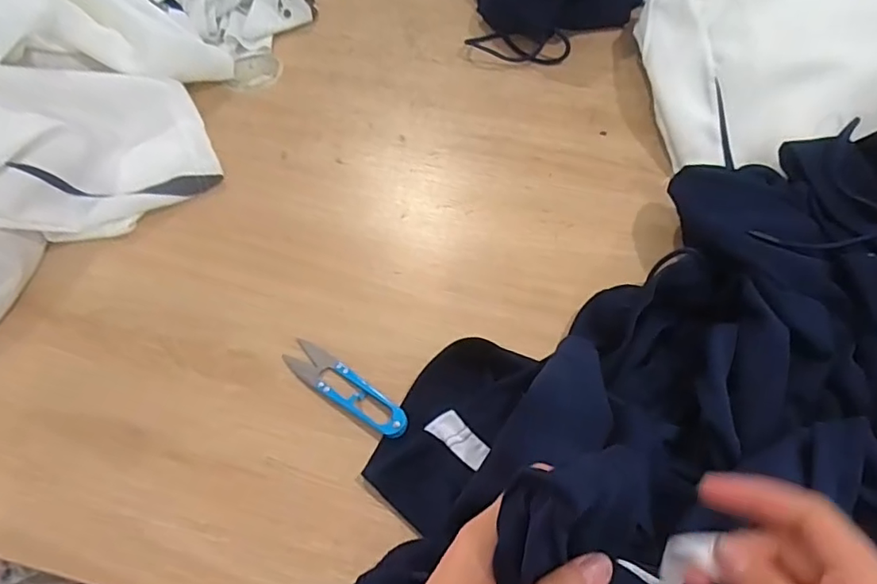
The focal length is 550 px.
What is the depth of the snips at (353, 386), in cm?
43.2
